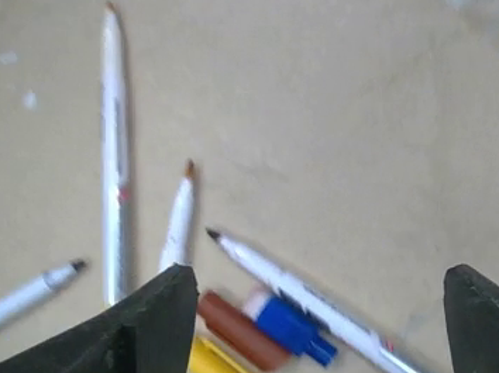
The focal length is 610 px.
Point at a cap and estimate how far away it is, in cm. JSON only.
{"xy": [278, 317], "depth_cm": 23.4}
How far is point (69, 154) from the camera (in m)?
0.258
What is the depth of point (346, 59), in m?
0.244
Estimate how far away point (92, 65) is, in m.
0.259
